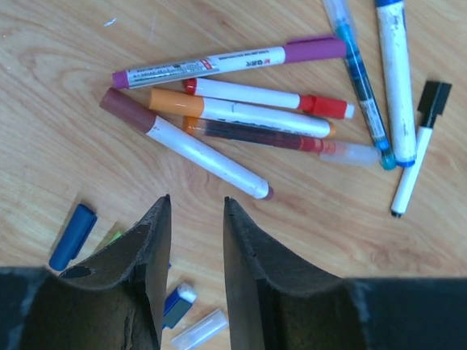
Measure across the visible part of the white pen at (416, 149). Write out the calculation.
True size ≈ 10.3 cm
Opposite edges: (394, 216), (439, 82)
Size in the image = √((439 - 394)² + (216 - 82)²) = 141 px
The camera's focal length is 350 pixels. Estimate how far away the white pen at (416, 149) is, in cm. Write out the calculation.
Depth = focal length · true size / size in the image = 350 · 10.3 / 141 = 25.6 cm
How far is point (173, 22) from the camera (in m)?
0.193
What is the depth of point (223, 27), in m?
0.201
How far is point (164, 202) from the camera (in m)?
0.137
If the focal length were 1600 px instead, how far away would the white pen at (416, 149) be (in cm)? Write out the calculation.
Depth = focal length · true size / size in the image = 1600 · 10.3 / 141 = 116.9 cm
